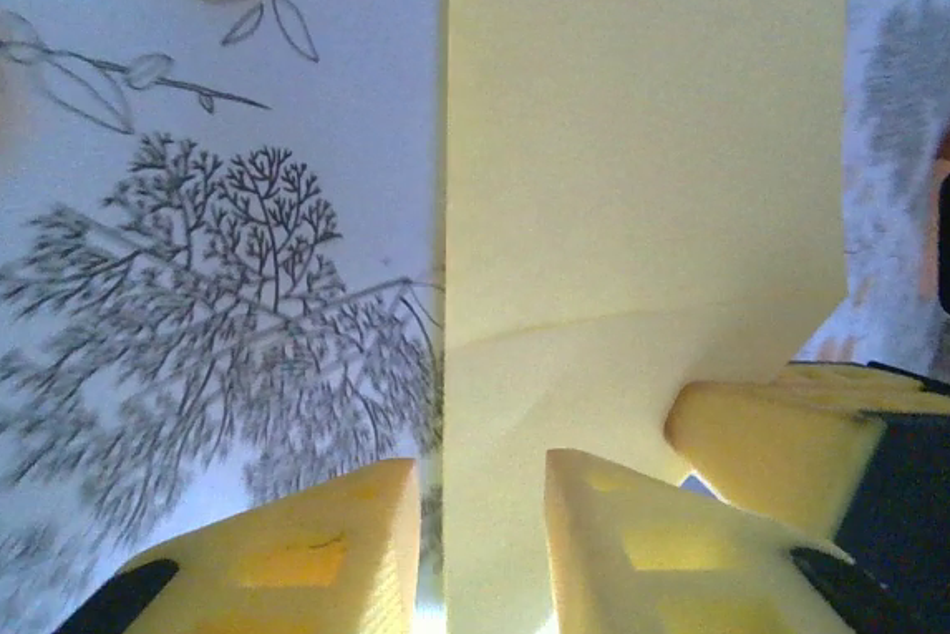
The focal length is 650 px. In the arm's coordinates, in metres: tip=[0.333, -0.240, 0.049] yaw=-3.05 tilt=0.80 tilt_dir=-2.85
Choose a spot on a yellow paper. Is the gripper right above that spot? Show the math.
Yellow paper: pixel (649, 14)
Where the gripper would land: (352, 403)
Error right in the image ≈ 0.071 m
Error up in the image ≈ 0.067 m
Image right, in the arm's axes = (cos(yaw), sin(yaw)) = (cos(-3.05), sin(-3.05)) = (-0.996, -0.091)
Image up, in the arm's axes = (-sin(yaw), cos(yaw)) = (0.091, -0.996)
Move = error right × image right + error up × image up = 0.071 × (-0.996, -0.091) + 0.067 × (0.091, -0.996) = (-0.065, -0.073) m
New position = tip + move = (0.333, -0.240) + (-0.065, -0.073) = (0.268, -0.313) m
Distance to move = √((-0.065)² + (-0.073)²) = 0.098 m
Lined up (within 0.02 m)? 0.098 ≥ 0.02, so no
